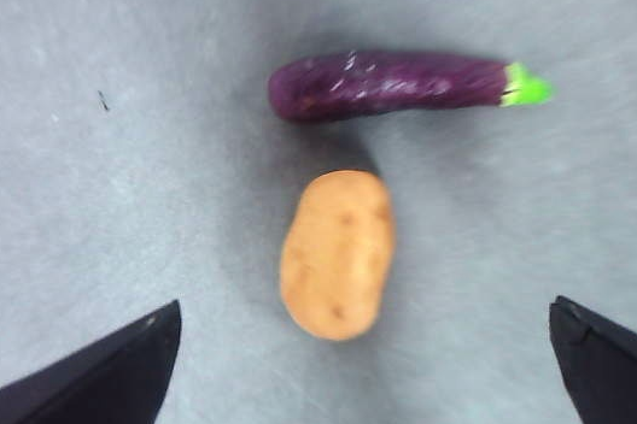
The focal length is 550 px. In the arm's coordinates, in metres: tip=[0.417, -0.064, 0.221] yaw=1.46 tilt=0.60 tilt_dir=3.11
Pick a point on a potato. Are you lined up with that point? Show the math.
Potato: at (337, 253)
Where the gripper would land if lowered straight down: (388, 332)
Gap right in the picture ≈ -0.023 m
Gap up in the picture ≈ 0.039 m
Picture right, in the arm's axes = (cos(yaw), sin(yaw)) = (cos(1.46), sin(1.46)) = (0.111, 0.994)
Picture up, in the arm's axes = (-sin(yaw), cos(yaw)) = (-0.994, 0.111)
Move = gap right · picture right + gap up · picture up = -0.023 · (0.111, 0.994) + 0.039 · (-0.994, 0.111) = (-0.041, -0.019) m
Goal = tip + move = (0.417, -0.064) + (-0.041, -0.019) = (0.376, -0.083) m
Distance to move = √((-0.041)² + (-0.019)²) = 0.045 m
Lined up (within 0.02 m)? 0.045 ≥ 0.02, so no
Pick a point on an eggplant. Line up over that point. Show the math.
Eggplant: at (395, 83)
Where the gripper would land if lowered straight down: (388, 332)
Gap right in the picture ≈ 0.008 m
Gap up in the picture ≈ 0.140 m
Picture right, in the arm's axes = (cos(yaw), sin(yaw)) = (cos(1.46), sin(1.46)) = (0.111, 0.994)
Picture up, in the arm's axes = (-sin(yaw), cos(yaw)) = (-0.994, 0.111)
Move = gap right · picture right + gap up · picture up = 0.008 · (0.111, 0.994) + 0.140 · (-0.994, 0.111) = (-0.138, 0.023) m
Goal = tip + move = (0.417, -0.064) + (-0.138, 0.023) = (0.279, -0.041) m
Distance to move = √((-0.138)² + 0.023²) = 0.140 m
Already lined up (within 0.02 m)? 0.140 ≥ 0.02, so no
